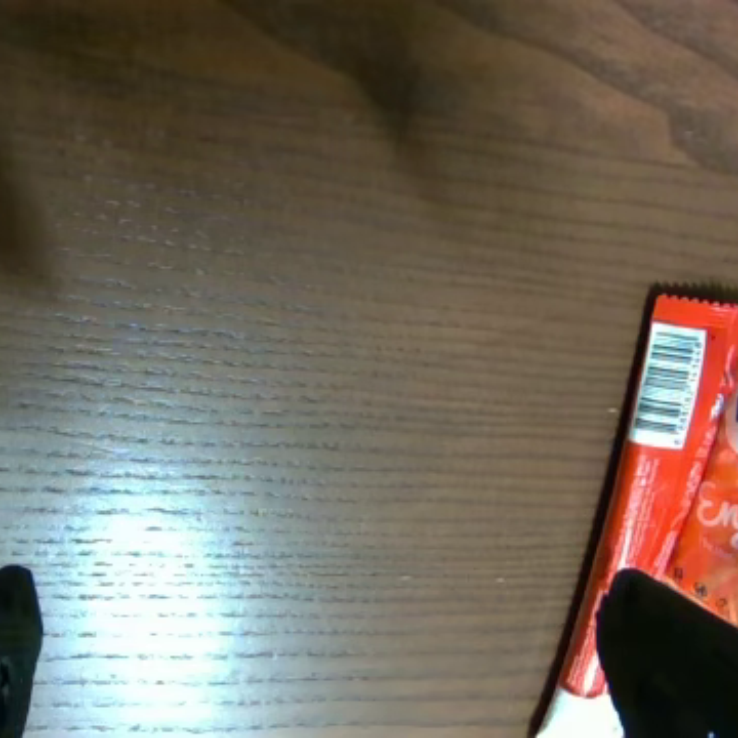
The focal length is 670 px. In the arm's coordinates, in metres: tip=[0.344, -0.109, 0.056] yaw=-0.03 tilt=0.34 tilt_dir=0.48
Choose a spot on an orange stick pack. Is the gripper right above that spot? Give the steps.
Orange stick pack: pixel (671, 493)
Where the gripper would land: (226, 433)
Offset right in the image ≈ 0.124 m
Offset up in the image ≈ -0.027 m
Image right, in the arm's axes = (cos(yaw), sin(yaw)) = (cos(-0.03), sin(-0.03)) = (1.000, -0.030)
Image up, in the arm's axes = (-sin(yaw), cos(yaw)) = (0.030, 1.000)
Move = offset right · image right + offset up · image up = 0.124 · (1.000, -0.030) + (-0.027) · (0.030, 1.000) = (0.123, -0.031) m
Target = tip + move = (0.344, -0.109) + (0.123, -0.031) = (0.467, -0.140) m
Distance to move = √(0.123² + (-0.031)²) = 0.127 m
Lined up (within 0.02 m)? 0.127 ≥ 0.02, so no
